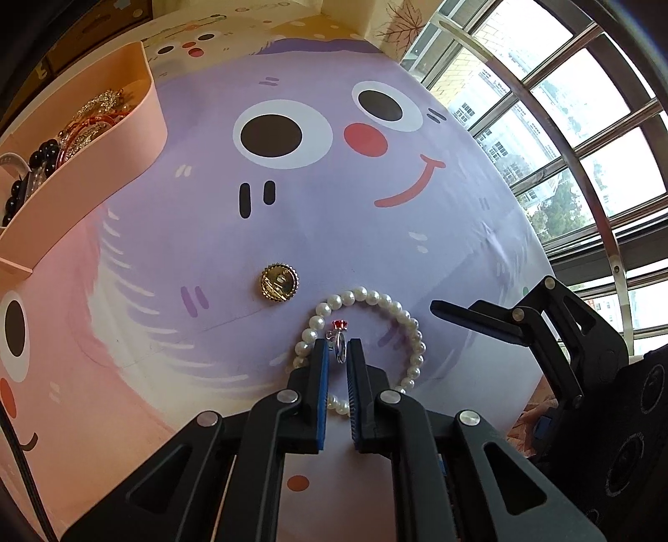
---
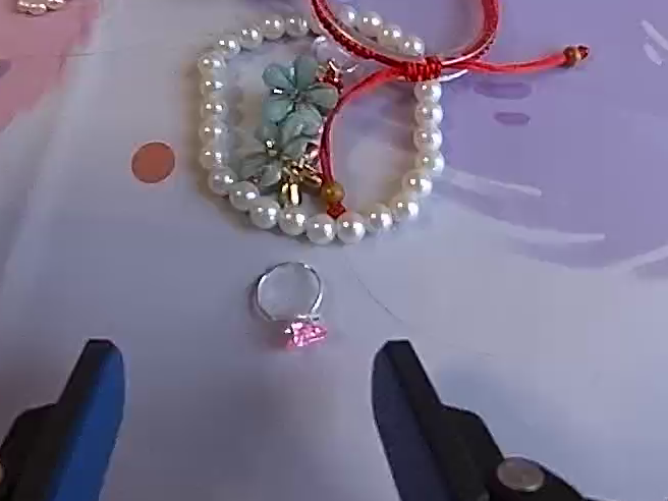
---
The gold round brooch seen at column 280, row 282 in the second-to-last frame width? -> About 0.8 inches across.
